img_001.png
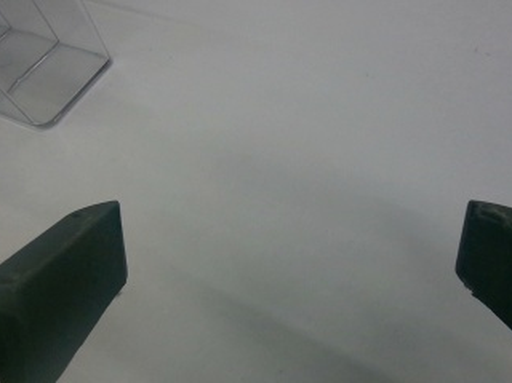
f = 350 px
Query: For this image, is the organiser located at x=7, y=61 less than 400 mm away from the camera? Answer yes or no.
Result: Yes.
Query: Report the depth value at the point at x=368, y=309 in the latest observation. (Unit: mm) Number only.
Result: 122
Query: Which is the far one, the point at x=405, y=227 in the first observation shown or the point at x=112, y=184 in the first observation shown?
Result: point at x=112, y=184 in the first observation shown
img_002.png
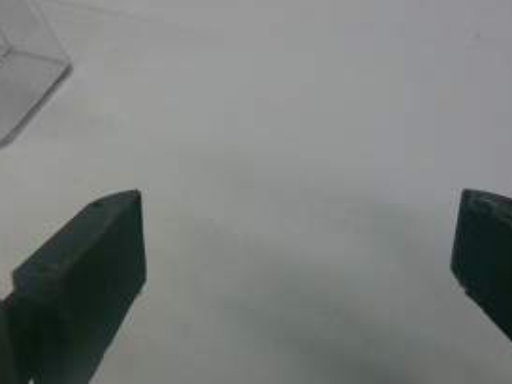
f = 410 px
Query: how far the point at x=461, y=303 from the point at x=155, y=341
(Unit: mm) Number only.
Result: 100
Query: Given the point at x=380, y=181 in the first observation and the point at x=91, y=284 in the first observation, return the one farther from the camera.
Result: point at x=380, y=181 in the first observation
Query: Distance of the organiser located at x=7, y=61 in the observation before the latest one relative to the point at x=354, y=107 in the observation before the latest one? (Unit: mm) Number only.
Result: 210
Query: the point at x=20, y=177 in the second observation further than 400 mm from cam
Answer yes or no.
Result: No.
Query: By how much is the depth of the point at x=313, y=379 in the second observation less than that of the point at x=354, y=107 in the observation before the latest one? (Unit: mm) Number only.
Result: 47
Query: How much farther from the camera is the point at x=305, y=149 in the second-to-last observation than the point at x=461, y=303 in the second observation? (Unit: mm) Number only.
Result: 30
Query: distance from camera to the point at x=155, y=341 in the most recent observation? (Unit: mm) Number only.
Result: 134
